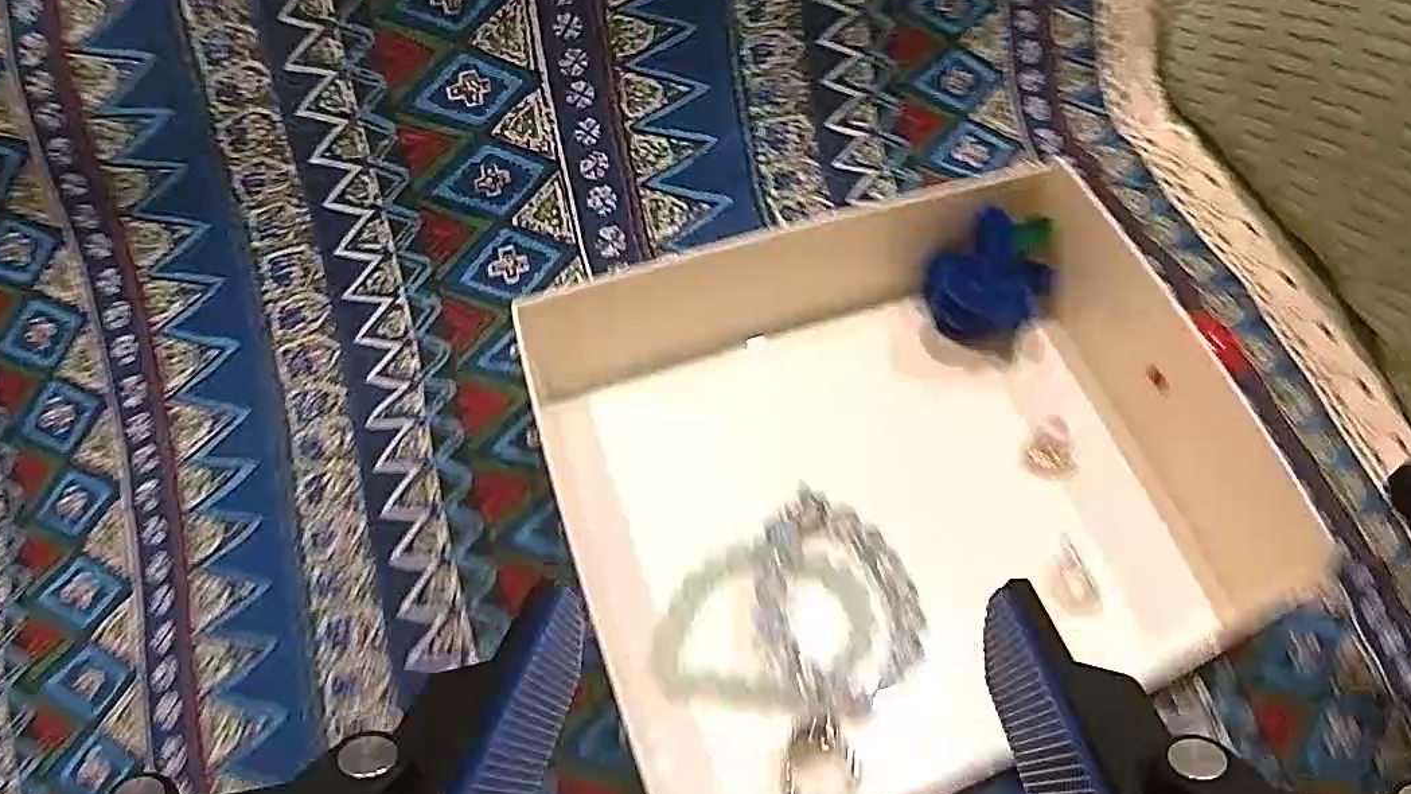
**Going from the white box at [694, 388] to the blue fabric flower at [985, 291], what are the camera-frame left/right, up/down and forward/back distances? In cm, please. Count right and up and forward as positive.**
(+10.2, +3.4, -0.9)

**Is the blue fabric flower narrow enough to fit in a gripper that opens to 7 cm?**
Yes

